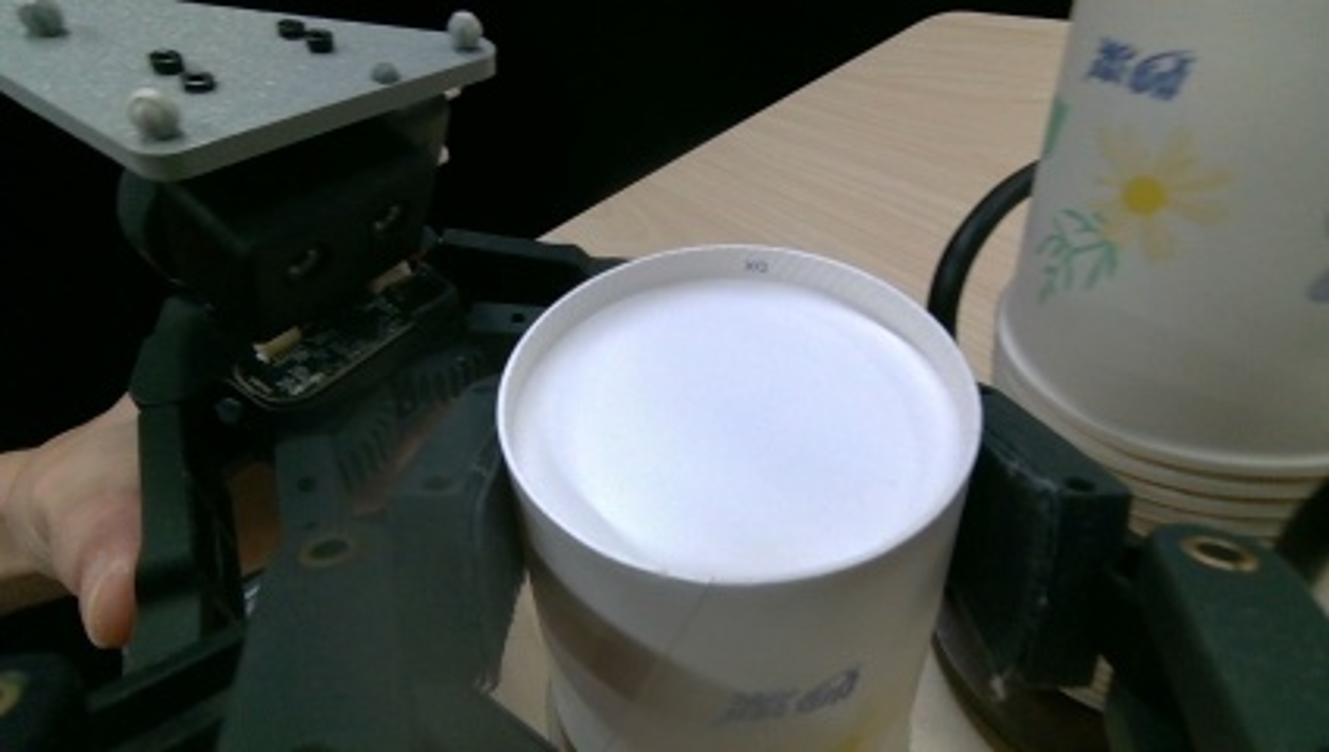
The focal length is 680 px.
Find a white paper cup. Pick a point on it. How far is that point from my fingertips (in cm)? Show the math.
Where the fingertips would meet: pixel (717, 415), depth ≈ 11.2 cm
White paper cup: pixel (741, 418), depth ≈ 8.0 cm
Ahead = object depth - fingertip depth = 8.0 - 11.2 = -3.2 cm
Right of the fingertips ≈ 0.0 cm
Down from the fingertips ≈ -0.1 cm
Straight-line distance = sqrt(ahead^2 + right^2 + down^2) = sqrt((-3.2)^2 + 0.0^2 + (-0.1)^2) = 3.2 cm
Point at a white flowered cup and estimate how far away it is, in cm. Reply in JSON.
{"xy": [1164, 314], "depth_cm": 10.1}
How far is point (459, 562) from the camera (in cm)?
6.9
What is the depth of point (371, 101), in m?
0.112
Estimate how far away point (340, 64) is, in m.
0.115
